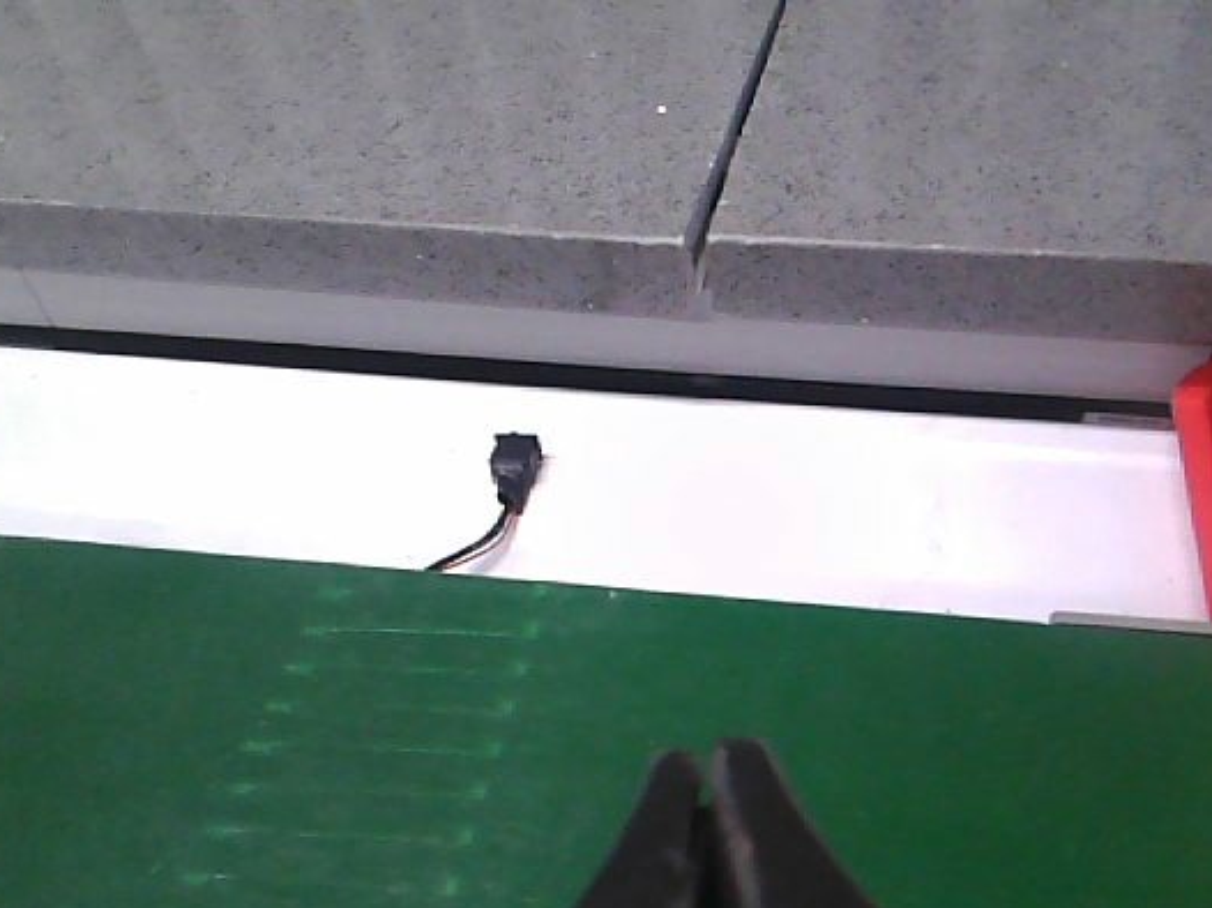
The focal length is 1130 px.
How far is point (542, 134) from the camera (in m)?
0.539
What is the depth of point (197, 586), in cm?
39.5
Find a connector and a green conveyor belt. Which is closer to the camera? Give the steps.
Connector: at (517, 450), depth ≈ 51.1 cm
Green conveyor belt: at (268, 777), depth ≈ 34.2 cm
Depths: 34.2 < 51.1
Answer: green conveyor belt
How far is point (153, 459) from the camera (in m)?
0.547
